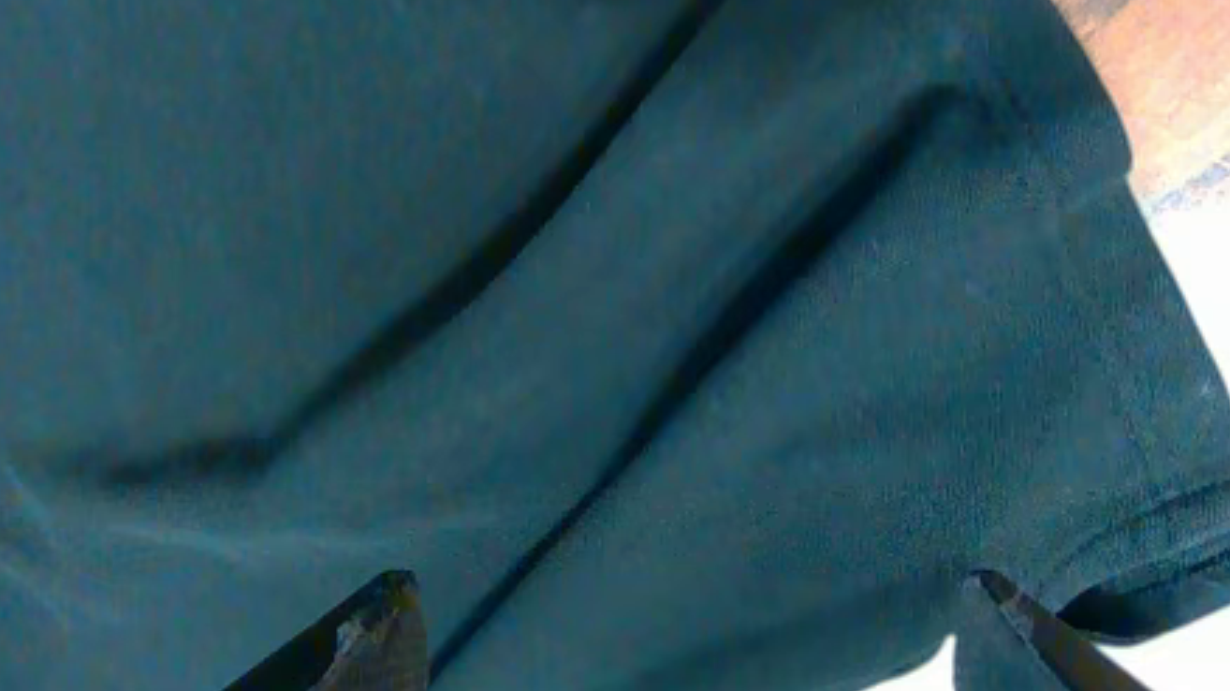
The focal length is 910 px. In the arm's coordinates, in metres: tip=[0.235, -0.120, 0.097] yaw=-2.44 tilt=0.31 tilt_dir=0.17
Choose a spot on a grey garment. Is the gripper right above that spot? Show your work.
Grey garment: pixel (467, 206)
Going straight down, the gripper lands at: (827, 342)
Offset right in the picture ≈ -0.086 m
Offset up in the picture ≈ 0.025 m
Picture right, in the arm's axes = (cos(yaw), sin(yaw)) = (cos(-2.44), sin(-2.44)) = (-0.764, -0.645)
Picture up, in the arm's axes = (-sin(yaw), cos(yaw)) = (0.645, -0.764)
Move = offset right · picture right + offset up · picture up = -0.086 · (-0.764, -0.645) + 0.025 · (0.645, -0.764) = (0.082, 0.036) m
Goal = tip + move = (0.235, -0.120) + (0.082, 0.036) = (0.317, -0.084) m
Length of the move = √(0.082² + 0.036²) = 0.090 m
Lined up (within 0.02 m)? 0.090 ≥ 0.02, so no
